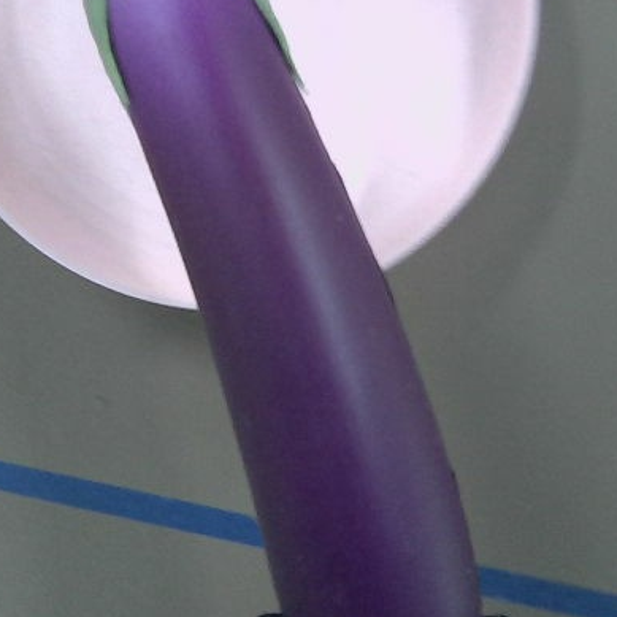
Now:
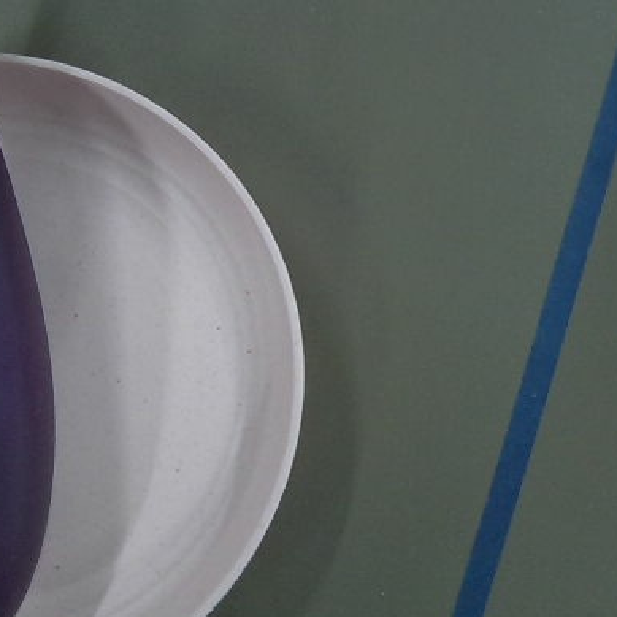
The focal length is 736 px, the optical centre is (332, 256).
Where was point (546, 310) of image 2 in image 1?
out of view
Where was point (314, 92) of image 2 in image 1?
out of view
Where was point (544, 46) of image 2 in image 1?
out of view
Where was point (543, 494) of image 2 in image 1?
out of view
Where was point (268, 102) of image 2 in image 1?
out of view
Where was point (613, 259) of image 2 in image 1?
out of view
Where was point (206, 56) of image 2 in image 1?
out of view
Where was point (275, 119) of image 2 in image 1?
out of view
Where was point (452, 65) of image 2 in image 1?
out of view
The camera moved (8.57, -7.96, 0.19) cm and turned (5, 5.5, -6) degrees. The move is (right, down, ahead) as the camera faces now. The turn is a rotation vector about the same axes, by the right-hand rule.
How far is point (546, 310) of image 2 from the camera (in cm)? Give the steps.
Match in image 1: out of view, so can't triangulate
Estimated depth ≈ 26.2 cm
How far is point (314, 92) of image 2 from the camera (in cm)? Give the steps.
Match in image 1: out of view, so can't triangulate
Estimated depth ≈ 26.5 cm
